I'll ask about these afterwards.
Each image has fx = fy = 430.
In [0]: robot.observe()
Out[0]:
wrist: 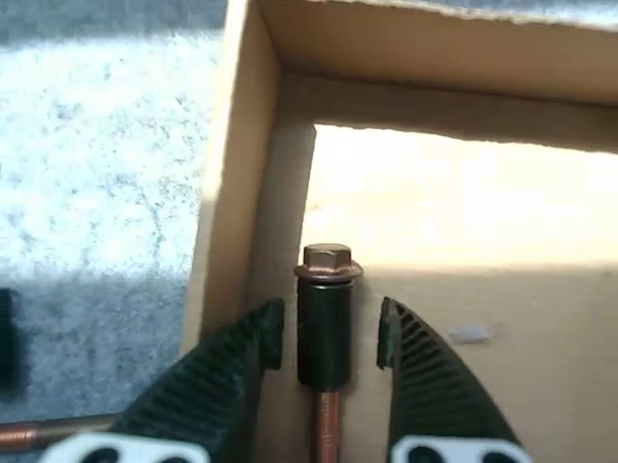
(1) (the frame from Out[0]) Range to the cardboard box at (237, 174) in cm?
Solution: 12.0 cm
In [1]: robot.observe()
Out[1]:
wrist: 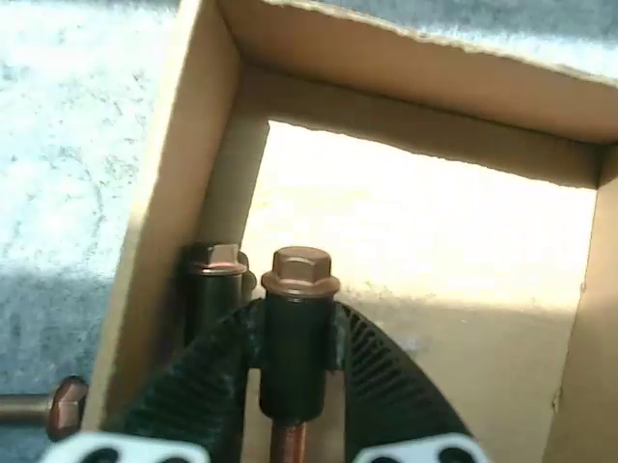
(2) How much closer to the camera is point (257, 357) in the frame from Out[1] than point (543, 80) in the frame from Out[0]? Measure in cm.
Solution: 2.8 cm
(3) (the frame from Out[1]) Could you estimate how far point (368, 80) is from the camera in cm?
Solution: 14.7 cm
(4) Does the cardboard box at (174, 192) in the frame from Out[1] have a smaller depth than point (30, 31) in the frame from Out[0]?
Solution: Yep
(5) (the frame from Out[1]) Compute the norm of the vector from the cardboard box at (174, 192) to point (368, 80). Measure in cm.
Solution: 7.5 cm
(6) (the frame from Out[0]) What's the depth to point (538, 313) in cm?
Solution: 15.3 cm
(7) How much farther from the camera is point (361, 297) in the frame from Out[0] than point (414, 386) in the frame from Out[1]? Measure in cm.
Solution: 6.4 cm
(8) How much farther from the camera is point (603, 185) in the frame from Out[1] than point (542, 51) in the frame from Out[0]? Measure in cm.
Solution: 3.7 cm
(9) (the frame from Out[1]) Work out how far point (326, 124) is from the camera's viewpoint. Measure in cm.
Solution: 15.8 cm
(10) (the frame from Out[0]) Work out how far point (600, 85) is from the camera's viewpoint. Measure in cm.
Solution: 14.0 cm
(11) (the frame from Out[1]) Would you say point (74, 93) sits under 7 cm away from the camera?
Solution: Nope
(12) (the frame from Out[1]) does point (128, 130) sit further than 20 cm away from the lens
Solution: Nope
